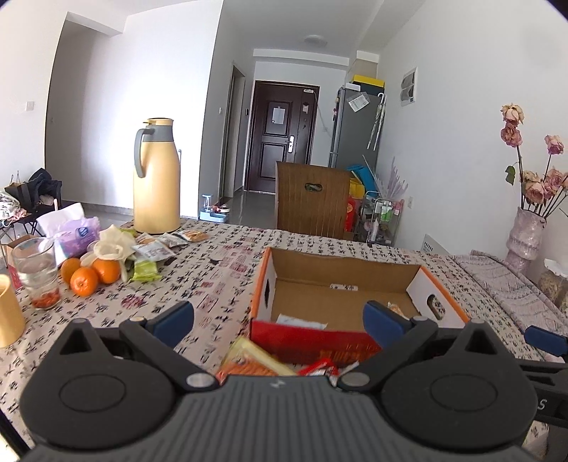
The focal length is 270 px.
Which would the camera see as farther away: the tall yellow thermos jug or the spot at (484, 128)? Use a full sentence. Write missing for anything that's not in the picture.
Of the tall yellow thermos jug and the spot at (484, 128), the more distant from the viewpoint is the spot at (484, 128).
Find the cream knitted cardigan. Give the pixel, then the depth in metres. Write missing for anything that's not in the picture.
missing
